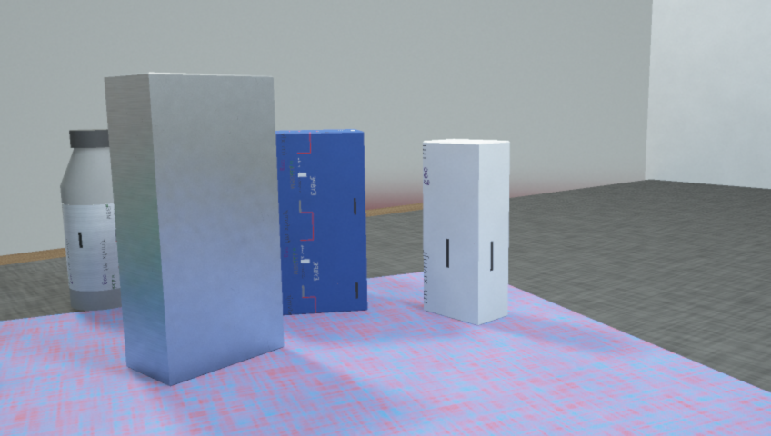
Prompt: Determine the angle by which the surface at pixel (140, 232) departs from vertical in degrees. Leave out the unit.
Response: 0

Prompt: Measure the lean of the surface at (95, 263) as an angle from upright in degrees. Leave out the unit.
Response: 0

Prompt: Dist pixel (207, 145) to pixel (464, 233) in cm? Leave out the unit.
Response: 18.2

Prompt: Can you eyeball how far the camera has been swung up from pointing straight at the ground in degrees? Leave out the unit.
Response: 81

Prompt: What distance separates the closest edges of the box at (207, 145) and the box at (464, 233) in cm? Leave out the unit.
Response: 11.8

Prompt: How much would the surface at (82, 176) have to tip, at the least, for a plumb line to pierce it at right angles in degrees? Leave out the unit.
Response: 67

